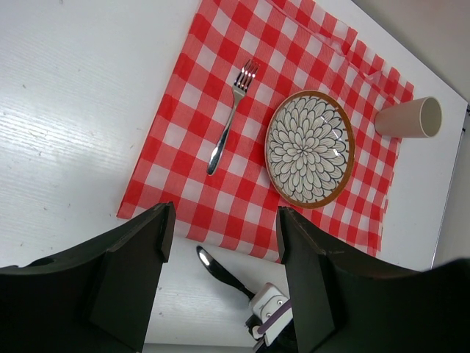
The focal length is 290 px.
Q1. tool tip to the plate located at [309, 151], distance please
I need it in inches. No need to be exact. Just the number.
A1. 16

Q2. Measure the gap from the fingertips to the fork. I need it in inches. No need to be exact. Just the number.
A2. 14

